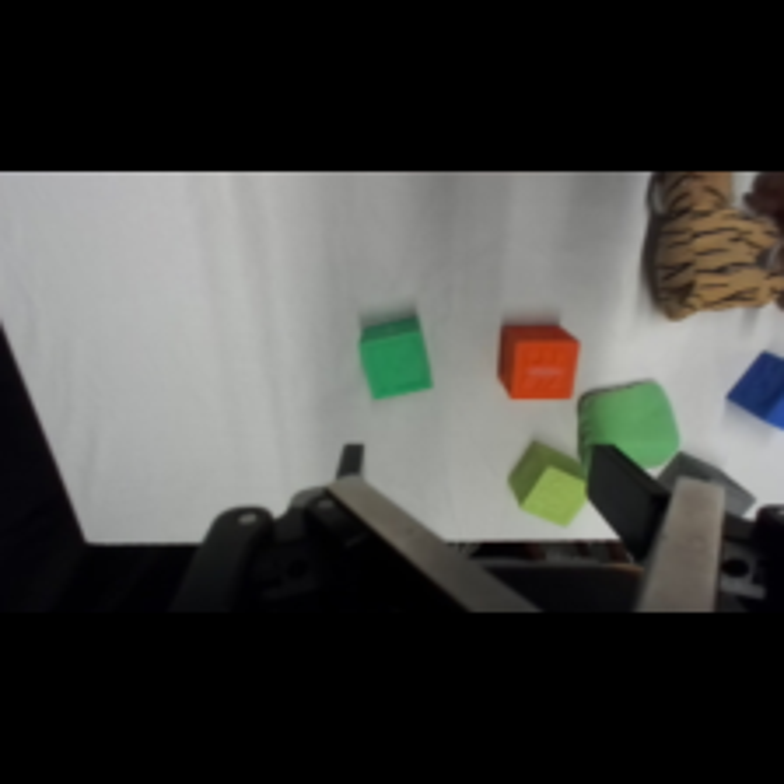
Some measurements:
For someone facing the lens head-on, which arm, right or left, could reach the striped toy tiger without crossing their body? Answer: Left.
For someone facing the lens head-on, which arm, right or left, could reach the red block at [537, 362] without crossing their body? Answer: Left.
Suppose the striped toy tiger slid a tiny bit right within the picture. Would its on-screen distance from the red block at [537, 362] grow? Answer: Yes.
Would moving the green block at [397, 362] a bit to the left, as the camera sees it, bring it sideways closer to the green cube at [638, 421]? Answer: No.
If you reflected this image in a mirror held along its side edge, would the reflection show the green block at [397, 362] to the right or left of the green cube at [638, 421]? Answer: Right.
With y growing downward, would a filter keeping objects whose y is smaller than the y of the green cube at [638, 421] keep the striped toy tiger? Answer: Yes.
